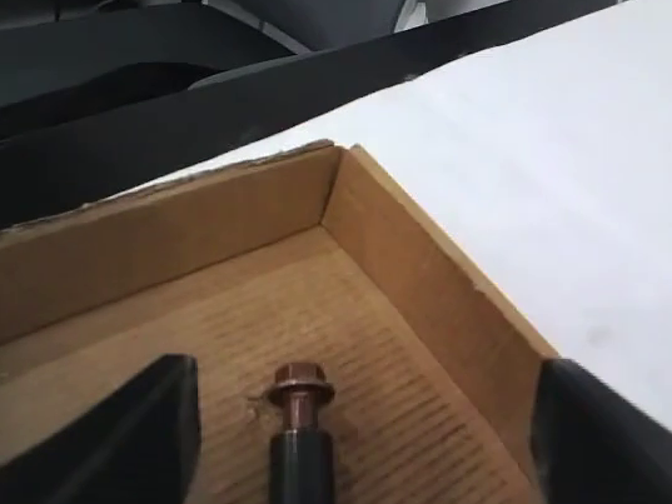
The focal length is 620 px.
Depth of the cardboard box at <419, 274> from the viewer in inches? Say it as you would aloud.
eight inches
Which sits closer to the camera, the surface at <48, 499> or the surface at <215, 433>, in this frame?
the surface at <48, 499>
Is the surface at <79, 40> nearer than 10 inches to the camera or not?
no
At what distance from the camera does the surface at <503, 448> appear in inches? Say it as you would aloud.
eight inches
